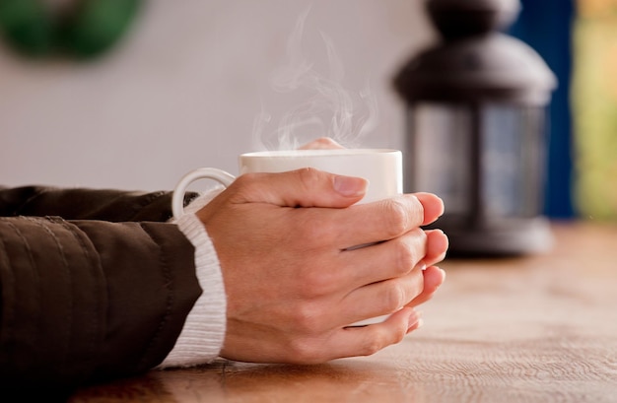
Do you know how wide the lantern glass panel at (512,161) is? 2.5 inches.
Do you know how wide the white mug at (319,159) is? 3.5 inches.
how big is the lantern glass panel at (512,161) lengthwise 4.5 inches.
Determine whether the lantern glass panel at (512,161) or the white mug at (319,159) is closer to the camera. The white mug.
